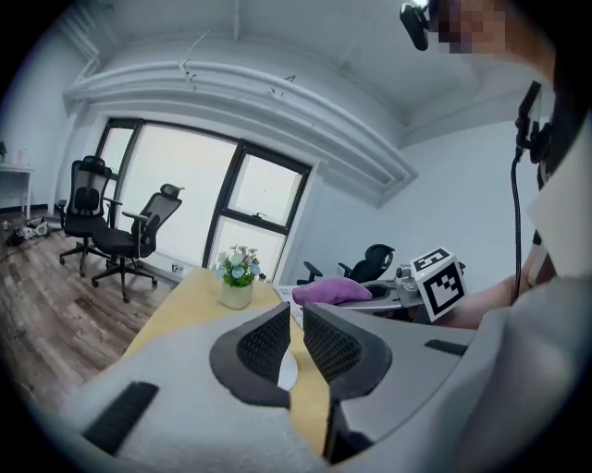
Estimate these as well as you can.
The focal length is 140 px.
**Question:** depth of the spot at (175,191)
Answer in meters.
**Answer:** 1.26 m

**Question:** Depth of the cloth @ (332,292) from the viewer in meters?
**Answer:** 0.20 m

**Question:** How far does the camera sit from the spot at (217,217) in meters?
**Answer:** 1.55 m

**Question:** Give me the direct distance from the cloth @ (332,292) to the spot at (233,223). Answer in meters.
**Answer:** 1.72 m

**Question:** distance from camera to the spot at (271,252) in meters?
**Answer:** 1.85 m

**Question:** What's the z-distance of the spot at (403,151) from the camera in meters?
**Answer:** 1.50 m

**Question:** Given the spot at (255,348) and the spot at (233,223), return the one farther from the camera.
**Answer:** the spot at (233,223)

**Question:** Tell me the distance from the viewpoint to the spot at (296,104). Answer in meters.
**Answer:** 0.99 m

